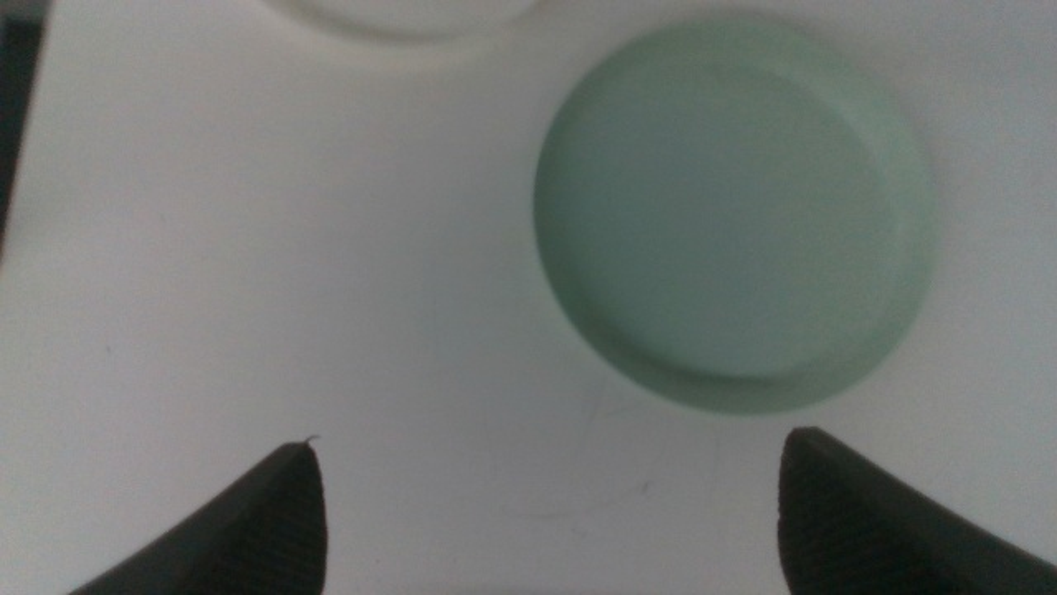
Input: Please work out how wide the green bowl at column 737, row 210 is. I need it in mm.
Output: approximately 189 mm
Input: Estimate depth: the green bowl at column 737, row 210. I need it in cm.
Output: approximately 35.1 cm
